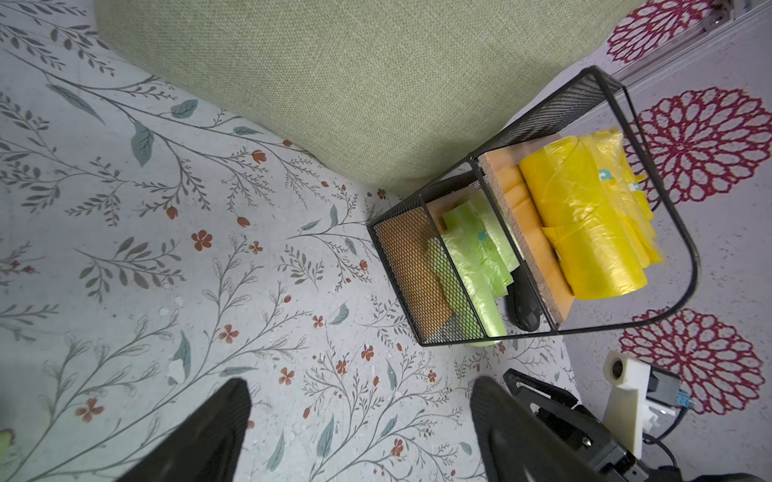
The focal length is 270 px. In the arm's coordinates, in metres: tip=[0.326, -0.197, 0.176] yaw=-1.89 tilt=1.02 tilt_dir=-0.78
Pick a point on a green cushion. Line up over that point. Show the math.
Green cushion: pixel (387, 84)
Going straight down, the gripper lands at: (247, 374)
Error right in the picture ≈ 0.039 m
Error up in the picture ≈ 0.196 m
Picture right, in the arm's axes = (cos(yaw), sin(yaw)) = (cos(-1.89), sin(-1.89)) = (-0.314, -0.949)
Picture up, in the arm's axes = (-sin(yaw), cos(yaw)) = (0.949, -0.314)
Move = error right × picture right + error up × picture up = 0.039 × (-0.314, -0.949) + 0.196 × (0.949, -0.314) = (0.174, -0.099) m
Target = tip + move = (0.326, -0.197) + (0.174, -0.099) = (0.500, -0.296) m
Distance to move = √(0.174² + (-0.099)²) = 0.200 m
Lined up before the move (within 0.02 m)? 0.200 ≥ 0.02, so no
